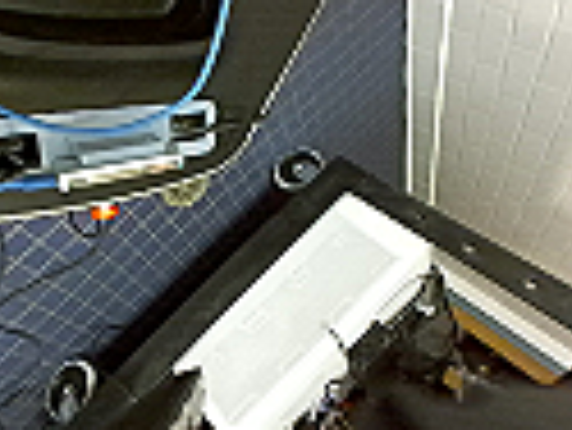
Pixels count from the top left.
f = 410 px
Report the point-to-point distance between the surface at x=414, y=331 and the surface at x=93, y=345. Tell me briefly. Roughly 0.767 m in a straight line.
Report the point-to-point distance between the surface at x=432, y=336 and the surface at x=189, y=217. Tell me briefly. Roughly 0.651 m in a straight line.
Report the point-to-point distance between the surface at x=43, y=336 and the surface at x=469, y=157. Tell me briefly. Roughly 1.349 m in a straight line.
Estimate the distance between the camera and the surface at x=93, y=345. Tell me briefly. Roughly 0.937 m.
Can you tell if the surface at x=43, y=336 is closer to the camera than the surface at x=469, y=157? Yep
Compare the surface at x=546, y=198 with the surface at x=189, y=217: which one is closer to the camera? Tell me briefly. The nearer one is the surface at x=189, y=217.
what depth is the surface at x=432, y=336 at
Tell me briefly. Roughly 1.015 m from the viewpoint.
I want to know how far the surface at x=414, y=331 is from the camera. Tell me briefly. Estimated at 1.000 m.
